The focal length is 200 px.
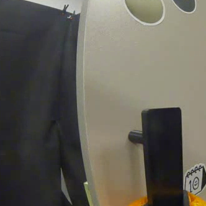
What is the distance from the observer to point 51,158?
1.025m

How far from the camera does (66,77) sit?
1.091 meters

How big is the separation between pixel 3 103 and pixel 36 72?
0.249 meters

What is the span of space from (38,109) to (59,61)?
32.8 centimetres

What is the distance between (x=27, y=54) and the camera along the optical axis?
0.985 meters

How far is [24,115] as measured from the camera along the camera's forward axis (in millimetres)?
960

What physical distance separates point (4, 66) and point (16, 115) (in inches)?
10.40

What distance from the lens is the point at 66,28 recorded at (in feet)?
3.810

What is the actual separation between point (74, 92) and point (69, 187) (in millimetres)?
596

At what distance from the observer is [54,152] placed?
1.044 metres

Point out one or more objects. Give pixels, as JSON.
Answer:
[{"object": "shoe cabinet door", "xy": [169, 80]}]

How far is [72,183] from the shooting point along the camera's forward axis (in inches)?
40.95

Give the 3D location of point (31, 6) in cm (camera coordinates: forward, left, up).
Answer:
(98.8, 45.6, 59.9)

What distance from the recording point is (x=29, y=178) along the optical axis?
915 millimetres

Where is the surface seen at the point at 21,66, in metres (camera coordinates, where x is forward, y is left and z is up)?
(0.963, 0.423, 0.204)
